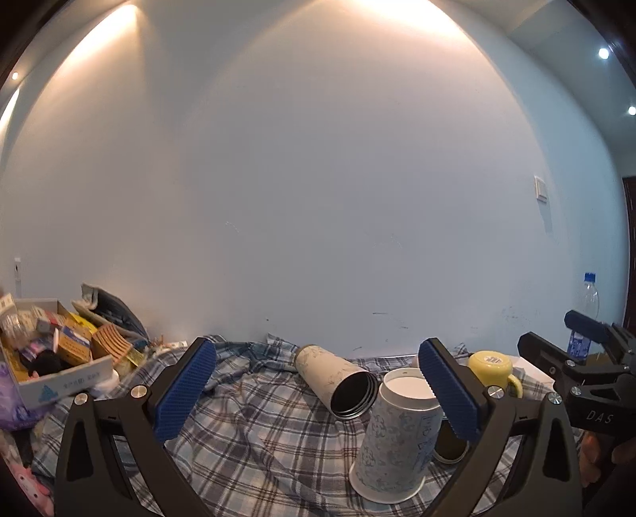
The image puts the steel tumbler at (337, 382) at a depth of 30.7 cm.
The estimated depth of point (174, 226) from the camera is 49.7 cm.
The 3D distance between the steel tumbler at (337, 382) and point (148, 168) comes to 64.0 cm.
Between point (201, 458) and point (308, 67), the object deeper in the scene is point (308, 67).
Straight-line distance, point (503, 236) to point (266, 216): 68.8 cm.
The distance between the lens and point (148, 168) is 47.5 cm.
The estimated depth of point (266, 216) from the camera is 52.0 cm.
